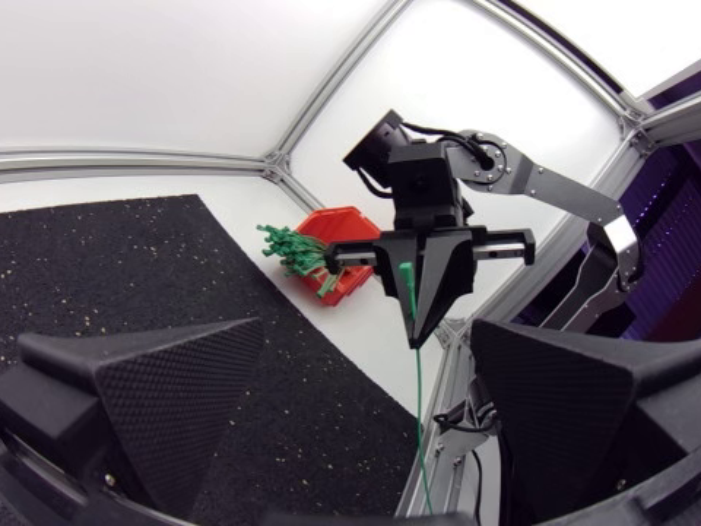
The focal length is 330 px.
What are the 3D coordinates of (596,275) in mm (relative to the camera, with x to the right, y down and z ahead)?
(336, 24, 363)

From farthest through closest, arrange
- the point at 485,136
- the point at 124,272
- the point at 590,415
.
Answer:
1. the point at 124,272
2. the point at 485,136
3. the point at 590,415

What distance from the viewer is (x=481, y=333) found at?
0.10 m

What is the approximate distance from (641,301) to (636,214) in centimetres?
71.8

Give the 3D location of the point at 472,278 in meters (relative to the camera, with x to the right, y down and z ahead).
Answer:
(0.087, 0.012, 0.227)

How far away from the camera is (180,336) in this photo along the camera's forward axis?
0.07m

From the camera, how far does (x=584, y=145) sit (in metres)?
0.63

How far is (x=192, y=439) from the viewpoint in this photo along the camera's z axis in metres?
0.07

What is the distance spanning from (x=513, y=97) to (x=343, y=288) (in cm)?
62.0

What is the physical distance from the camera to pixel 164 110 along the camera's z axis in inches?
20.01

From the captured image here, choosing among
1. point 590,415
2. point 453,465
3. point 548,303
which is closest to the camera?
point 590,415

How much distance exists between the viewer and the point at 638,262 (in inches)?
11.96

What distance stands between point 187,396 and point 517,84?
885 millimetres

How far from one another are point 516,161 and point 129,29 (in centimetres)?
55.5

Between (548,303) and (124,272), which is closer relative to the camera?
(124,272)

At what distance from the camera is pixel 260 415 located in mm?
345

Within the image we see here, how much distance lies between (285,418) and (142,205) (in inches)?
15.38

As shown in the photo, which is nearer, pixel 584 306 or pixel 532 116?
pixel 584 306

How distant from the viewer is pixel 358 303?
0.71m

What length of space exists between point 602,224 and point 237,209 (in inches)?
26.13

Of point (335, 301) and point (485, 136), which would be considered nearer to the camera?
point (485, 136)

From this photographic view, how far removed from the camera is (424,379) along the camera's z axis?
63.9 centimetres

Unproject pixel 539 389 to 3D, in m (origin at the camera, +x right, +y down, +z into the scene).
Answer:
(0.042, 0.029, 0.062)
